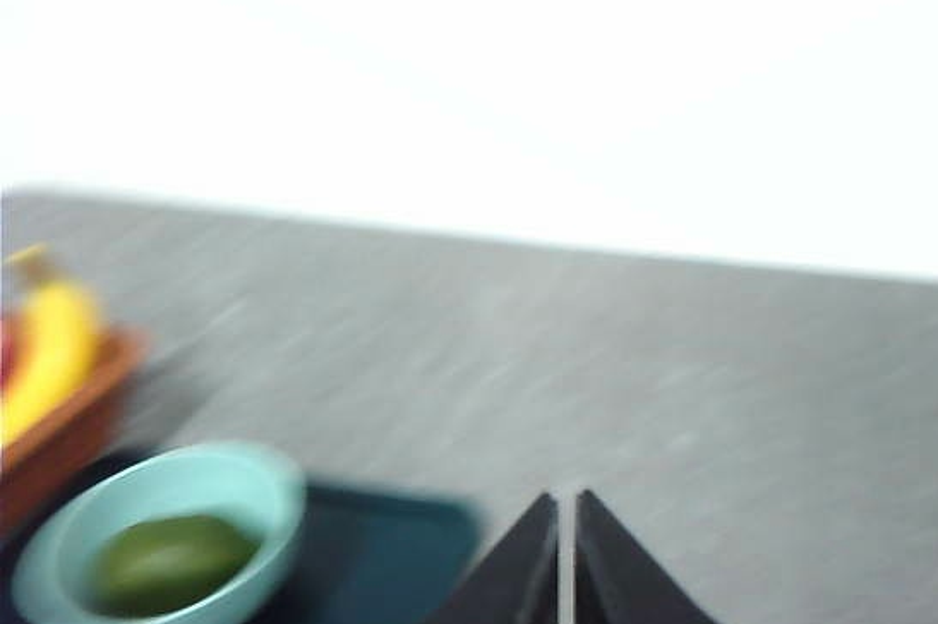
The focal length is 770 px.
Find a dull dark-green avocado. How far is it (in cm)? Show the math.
Location: (168, 559)
Edges: (87, 579), (258, 551)
Apparent size = √((258 − 87)² + (579 − 551)²) = 173 px
Physical size ≈ 8.6 cm
Distance from the camera = focal length × physical size ÷ apparent size = 770 × 8.6 ÷ 173 = 38.3 cm
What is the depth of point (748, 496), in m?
0.479
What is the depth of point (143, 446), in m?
0.528
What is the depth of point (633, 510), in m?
0.471
